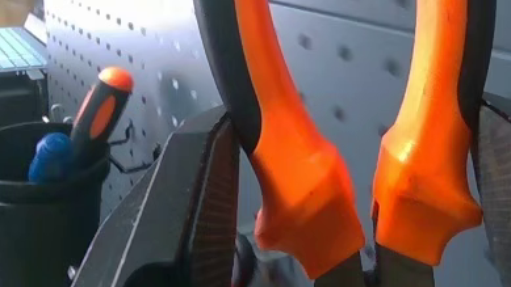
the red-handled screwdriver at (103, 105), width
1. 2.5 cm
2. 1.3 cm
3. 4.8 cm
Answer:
1. 2.5 cm
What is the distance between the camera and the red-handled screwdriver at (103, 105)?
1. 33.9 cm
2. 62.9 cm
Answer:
1. 33.9 cm
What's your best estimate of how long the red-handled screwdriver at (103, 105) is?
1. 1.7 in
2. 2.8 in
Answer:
2. 2.8 in
